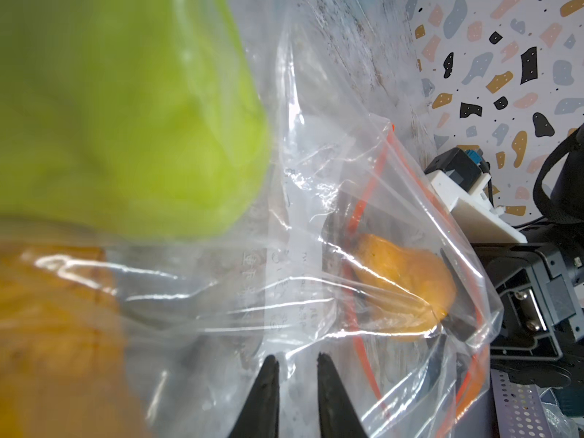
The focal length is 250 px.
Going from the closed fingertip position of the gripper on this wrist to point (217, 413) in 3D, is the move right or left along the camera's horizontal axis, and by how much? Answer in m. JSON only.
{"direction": "left", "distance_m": 0.038}

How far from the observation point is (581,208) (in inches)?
7.14

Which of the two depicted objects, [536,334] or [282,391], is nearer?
[282,391]

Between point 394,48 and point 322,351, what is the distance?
0.441 metres

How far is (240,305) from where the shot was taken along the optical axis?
129mm

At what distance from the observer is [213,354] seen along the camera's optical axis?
0.384ft

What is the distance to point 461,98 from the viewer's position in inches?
21.34

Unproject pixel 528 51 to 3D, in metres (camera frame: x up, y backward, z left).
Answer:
(0.298, -0.464, -0.451)

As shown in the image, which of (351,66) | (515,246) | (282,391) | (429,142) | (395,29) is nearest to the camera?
(282,391)

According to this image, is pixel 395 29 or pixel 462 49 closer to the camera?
pixel 395 29

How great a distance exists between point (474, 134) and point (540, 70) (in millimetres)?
135

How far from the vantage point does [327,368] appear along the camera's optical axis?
81 millimetres

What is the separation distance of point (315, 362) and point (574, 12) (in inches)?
26.95

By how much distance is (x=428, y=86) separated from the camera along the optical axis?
571mm

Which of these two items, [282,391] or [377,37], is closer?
[282,391]

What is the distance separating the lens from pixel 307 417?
0.478 feet

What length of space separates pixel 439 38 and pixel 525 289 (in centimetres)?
58.1

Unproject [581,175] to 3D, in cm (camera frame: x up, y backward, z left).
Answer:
(3.0, -17.8, -21.7)

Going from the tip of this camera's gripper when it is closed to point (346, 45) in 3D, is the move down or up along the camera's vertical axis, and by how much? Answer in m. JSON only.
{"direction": "up", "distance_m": 0.226}

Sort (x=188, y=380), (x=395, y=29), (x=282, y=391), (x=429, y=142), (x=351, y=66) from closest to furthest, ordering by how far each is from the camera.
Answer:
(x=188, y=380), (x=282, y=391), (x=351, y=66), (x=395, y=29), (x=429, y=142)

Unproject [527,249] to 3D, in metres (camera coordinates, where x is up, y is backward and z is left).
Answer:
(-0.022, -0.181, -0.180)

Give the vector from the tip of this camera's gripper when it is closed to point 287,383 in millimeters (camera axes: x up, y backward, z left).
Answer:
(-37, -48, 6)

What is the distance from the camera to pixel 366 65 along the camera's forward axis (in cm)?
29.9

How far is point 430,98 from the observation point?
0.574m

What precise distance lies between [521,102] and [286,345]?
0.645 metres

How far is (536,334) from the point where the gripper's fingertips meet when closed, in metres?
0.188
